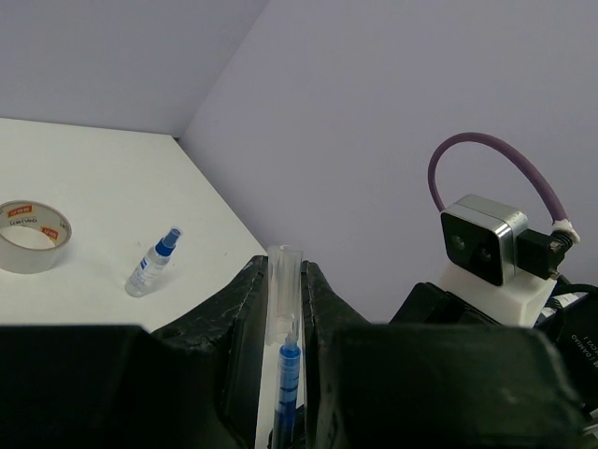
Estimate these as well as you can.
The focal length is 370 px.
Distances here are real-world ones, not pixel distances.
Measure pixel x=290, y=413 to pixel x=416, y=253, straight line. 61.4 centimeters
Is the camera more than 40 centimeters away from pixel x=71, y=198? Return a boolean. true
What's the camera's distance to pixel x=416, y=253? 73.4 centimeters
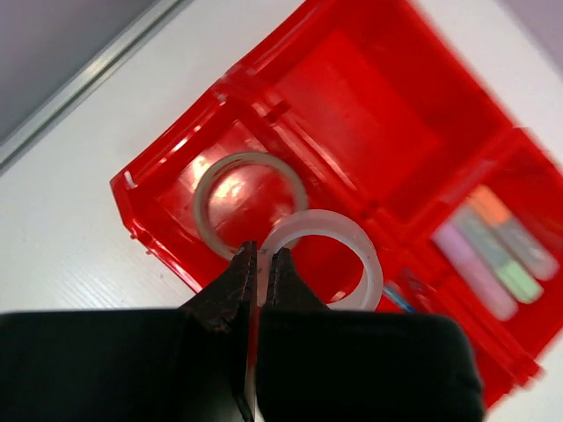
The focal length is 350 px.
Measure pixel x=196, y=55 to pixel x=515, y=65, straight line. 29.8 centimeters
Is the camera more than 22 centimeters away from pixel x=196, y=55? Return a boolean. true
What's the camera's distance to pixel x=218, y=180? 28.7 centimeters
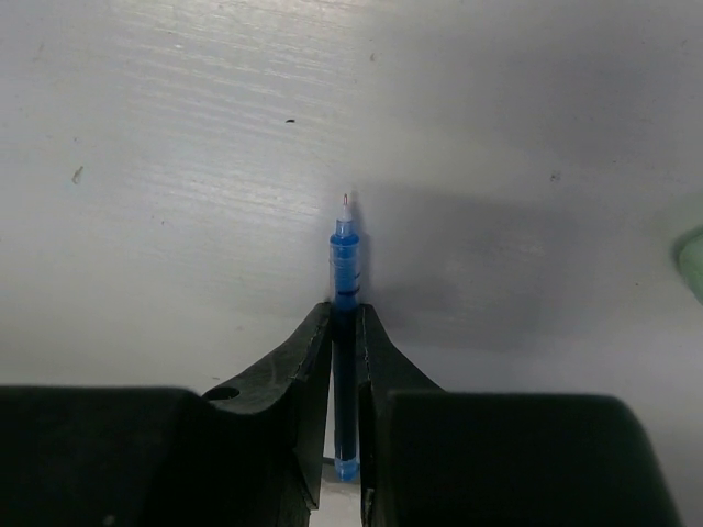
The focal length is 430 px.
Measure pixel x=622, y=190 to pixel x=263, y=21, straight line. 10.3 centimeters
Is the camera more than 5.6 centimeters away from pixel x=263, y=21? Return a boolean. true
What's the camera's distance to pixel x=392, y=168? 11.8 centimeters
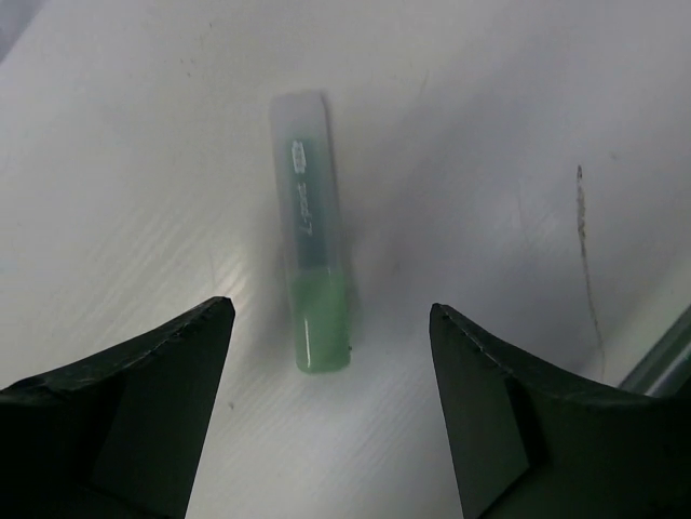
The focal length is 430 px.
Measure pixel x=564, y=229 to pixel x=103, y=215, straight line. 20.7 centimeters
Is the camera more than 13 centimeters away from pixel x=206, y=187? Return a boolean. true
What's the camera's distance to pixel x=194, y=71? 18.2 centimeters
